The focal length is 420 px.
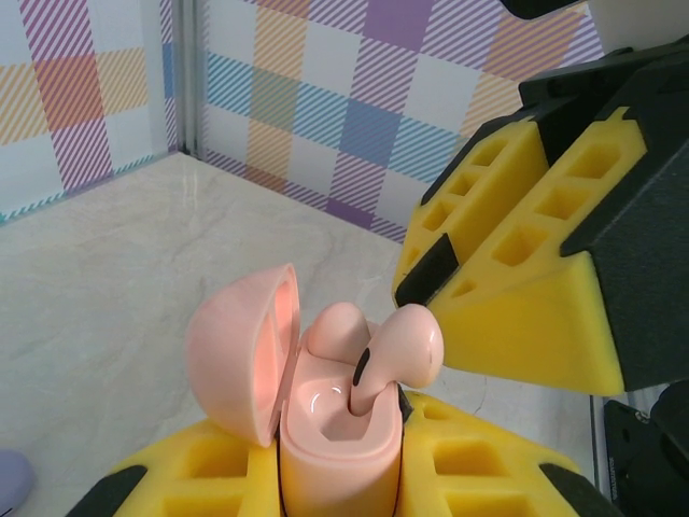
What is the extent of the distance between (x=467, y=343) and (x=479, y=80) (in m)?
0.57

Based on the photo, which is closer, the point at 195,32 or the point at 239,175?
the point at 195,32

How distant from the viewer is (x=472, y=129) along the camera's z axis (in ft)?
1.97

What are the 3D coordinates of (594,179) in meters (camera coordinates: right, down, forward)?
(0.051, -0.016, 0.083)

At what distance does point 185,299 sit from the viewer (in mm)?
475

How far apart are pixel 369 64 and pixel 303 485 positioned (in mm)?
642

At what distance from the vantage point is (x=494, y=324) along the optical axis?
87 millimetres

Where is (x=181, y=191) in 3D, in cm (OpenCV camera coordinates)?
(-24.2, -10.6, 65.1)

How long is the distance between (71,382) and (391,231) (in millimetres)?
517

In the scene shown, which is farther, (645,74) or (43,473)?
(43,473)

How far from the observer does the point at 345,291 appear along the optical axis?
1.771 ft

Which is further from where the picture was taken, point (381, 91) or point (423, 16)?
point (381, 91)

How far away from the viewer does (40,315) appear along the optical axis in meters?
0.42

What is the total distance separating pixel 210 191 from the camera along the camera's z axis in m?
0.67

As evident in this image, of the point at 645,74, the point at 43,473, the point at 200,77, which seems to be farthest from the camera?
the point at 200,77

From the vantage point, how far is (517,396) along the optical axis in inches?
17.94

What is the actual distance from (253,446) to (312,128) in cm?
68.7

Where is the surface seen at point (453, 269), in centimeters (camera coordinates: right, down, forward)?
(3.1, 0.3, 11.4)

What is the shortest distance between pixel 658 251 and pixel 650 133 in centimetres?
2.3

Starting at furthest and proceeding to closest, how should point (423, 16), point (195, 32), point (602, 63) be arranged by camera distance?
point (195, 32), point (423, 16), point (602, 63)

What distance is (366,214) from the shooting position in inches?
29.18

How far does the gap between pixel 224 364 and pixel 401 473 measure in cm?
3.2

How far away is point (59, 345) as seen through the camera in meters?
0.40
